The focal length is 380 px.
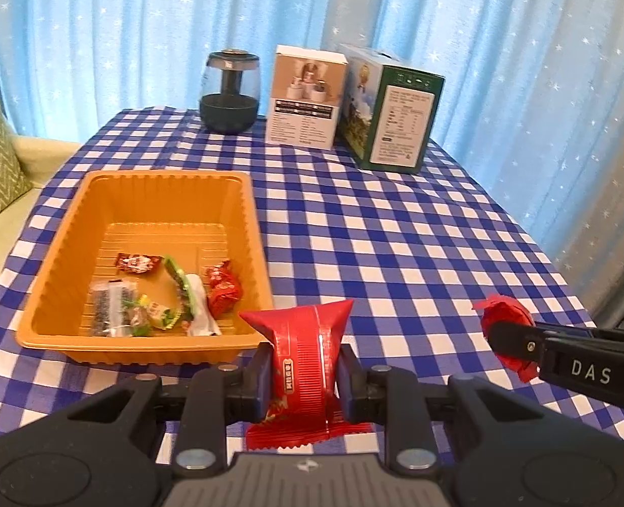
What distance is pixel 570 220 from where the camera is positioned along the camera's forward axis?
3.567 feet

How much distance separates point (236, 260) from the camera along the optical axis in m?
0.403

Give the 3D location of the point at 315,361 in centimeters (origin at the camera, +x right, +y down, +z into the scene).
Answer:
(0.1, 4.0, 13.5)

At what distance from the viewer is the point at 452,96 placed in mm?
879

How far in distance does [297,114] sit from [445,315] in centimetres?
47.1

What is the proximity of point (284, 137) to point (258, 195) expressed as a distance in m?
0.218

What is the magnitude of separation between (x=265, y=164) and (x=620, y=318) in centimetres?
139.6

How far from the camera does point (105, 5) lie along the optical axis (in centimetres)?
79.8

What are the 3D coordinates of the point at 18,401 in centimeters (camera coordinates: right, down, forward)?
(-25.7, 12.9, 23.6)

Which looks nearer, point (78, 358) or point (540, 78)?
point (78, 358)

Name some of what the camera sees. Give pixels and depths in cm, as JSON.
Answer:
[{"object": "checked worktop", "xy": [392, 243], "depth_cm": 52.0}, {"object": "orange tray", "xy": [64, 263], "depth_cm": 31.0}]

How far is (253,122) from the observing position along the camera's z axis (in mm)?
752

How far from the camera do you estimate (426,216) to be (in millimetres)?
594

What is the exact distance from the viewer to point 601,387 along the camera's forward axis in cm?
11.2

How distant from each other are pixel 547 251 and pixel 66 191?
1412mm

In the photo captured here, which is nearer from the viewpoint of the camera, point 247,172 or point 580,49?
point 247,172

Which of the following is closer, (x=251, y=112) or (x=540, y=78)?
(x=251, y=112)

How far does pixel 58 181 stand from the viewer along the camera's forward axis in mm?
498
